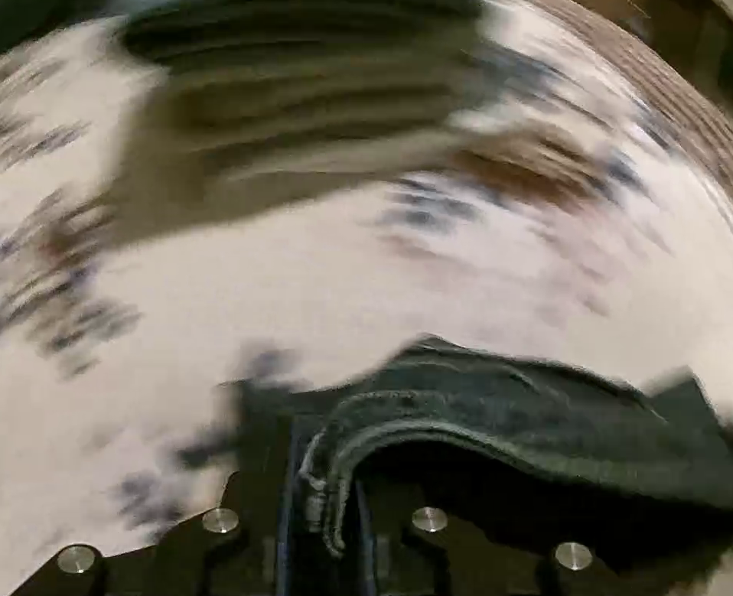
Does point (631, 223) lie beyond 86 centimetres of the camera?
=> no
